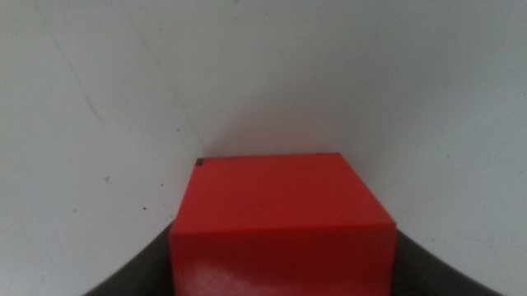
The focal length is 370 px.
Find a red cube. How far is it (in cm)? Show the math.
Position in the image: (282, 233)
Edges: (173, 224), (394, 224)
Size in the image = 394 − 173 = 221 px
Actual size ≈ 5.5 cm
Distance = focal length × actual size ÷ size in the image = 370 × 5.5 ÷ 221 = 9.2 cm
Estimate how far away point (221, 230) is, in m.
0.09
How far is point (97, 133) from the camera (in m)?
0.13
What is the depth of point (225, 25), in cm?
12.2
